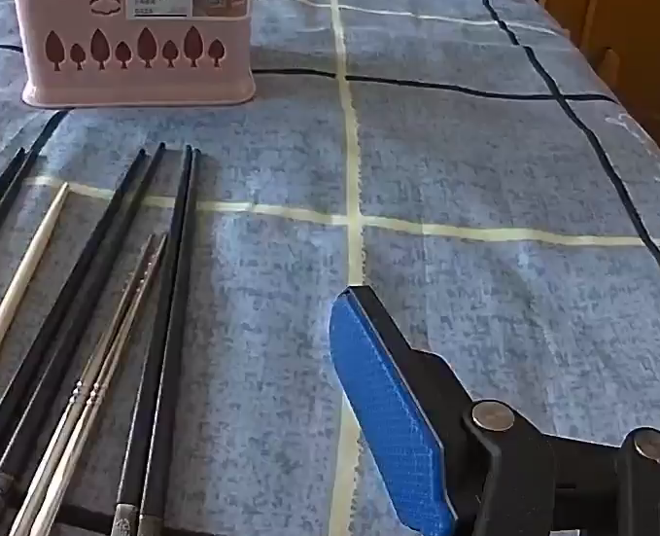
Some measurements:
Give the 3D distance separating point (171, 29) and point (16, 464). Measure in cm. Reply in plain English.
A straight line from point (171, 29) to point (16, 464) would be 24.9 cm long.
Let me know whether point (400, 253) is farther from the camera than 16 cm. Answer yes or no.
yes
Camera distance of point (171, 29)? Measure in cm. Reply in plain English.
The distance between the lens and point (171, 29) is 31.0 cm.
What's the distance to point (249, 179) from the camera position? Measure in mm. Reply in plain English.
The camera sees point (249, 179) at a depth of 288 mm.
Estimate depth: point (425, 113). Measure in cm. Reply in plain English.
From the viewpoint of this photo, point (425, 113) is 35.8 cm away.
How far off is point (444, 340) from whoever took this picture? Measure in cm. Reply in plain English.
Along the camera's viewing axis, point (444, 340) is 22.8 cm out.
